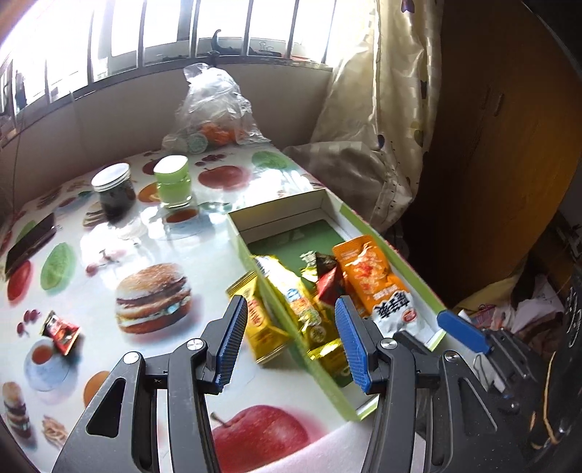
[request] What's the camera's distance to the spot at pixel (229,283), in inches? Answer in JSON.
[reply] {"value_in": 8.9}
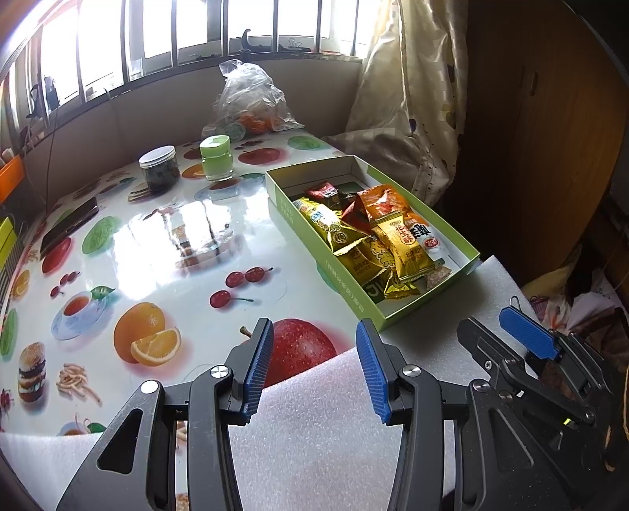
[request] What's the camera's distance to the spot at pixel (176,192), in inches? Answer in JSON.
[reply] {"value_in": 13.4}
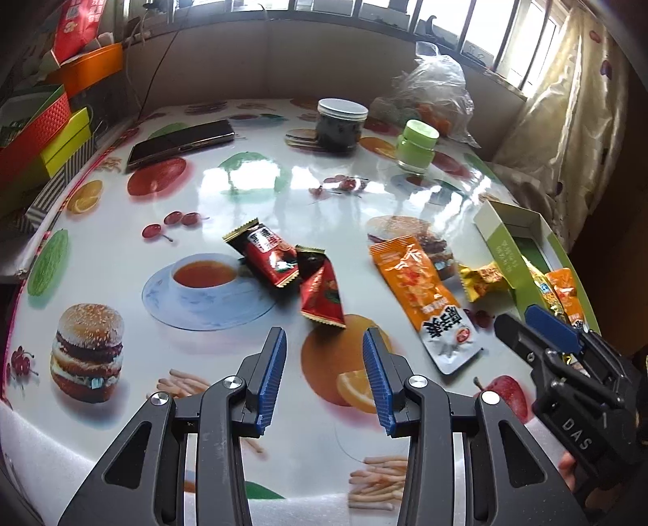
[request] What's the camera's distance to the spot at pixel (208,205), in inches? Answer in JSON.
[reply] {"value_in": 8.6}
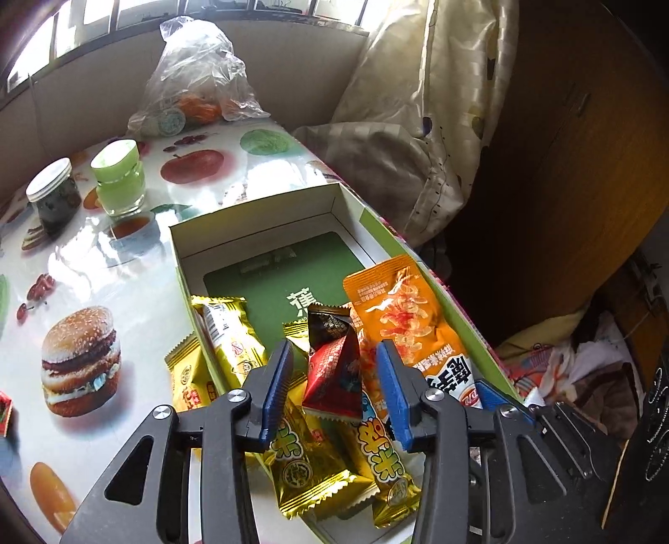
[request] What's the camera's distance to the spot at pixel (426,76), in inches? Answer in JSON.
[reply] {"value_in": 14.3}
